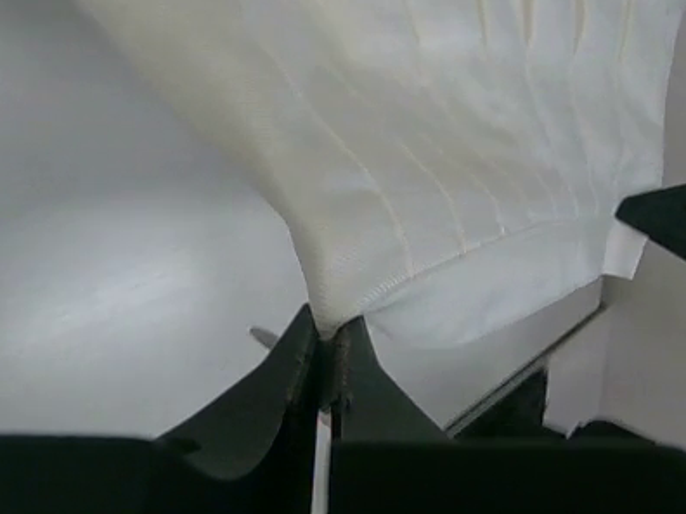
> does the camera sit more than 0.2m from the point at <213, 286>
yes
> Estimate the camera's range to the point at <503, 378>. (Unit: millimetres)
692mm or so.
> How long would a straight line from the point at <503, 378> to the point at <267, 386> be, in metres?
roughly 0.628m
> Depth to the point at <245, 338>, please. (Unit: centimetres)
It's roughly 39.8cm from the lens.
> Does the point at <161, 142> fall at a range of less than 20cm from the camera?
no
